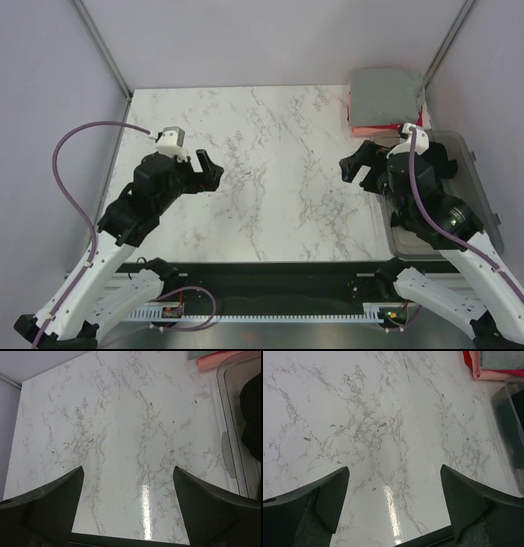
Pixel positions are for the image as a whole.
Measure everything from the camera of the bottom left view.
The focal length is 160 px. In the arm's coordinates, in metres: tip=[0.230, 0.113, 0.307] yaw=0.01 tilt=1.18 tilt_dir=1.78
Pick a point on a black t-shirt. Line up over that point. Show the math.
Black t-shirt: pixel (252, 416)
Where the gripper would land: (179, 485)
Offset right in the image: about 0.165 m
Offset up in the image: about 0.127 m
Image right, in the arm's axes = (cos(yaw), sin(yaw)) = (cos(0.01), sin(0.01)) = (1.000, 0.010)
Image up, in the arm's axes = (-sin(yaw), cos(yaw)) = (-0.010, 1.000)
Move = offset right * image right + offset up * image up = 0.165 * (1.000, 0.010) + 0.127 * (-0.010, 1.000) = (0.164, 0.129) m
Goal = tip + move = (0.230, 0.113) + (0.164, 0.129) = (0.394, 0.242) m
Length of the move = sqrt(0.164^2 + 0.129^2) = 0.209 m
Lined up to begin with (within 0.02 m)? 0.209 >= 0.02, so no
